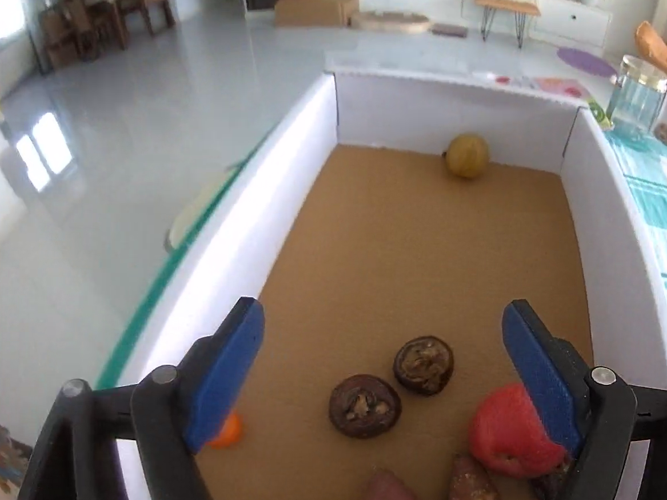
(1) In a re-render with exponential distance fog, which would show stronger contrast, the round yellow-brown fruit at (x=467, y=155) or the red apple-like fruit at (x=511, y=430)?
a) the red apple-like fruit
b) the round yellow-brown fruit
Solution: a
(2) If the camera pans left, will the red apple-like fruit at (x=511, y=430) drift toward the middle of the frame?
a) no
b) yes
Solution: a
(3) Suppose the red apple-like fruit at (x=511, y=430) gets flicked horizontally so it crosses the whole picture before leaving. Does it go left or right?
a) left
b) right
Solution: a
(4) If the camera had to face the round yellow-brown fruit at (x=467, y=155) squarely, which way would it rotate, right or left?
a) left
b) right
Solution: b
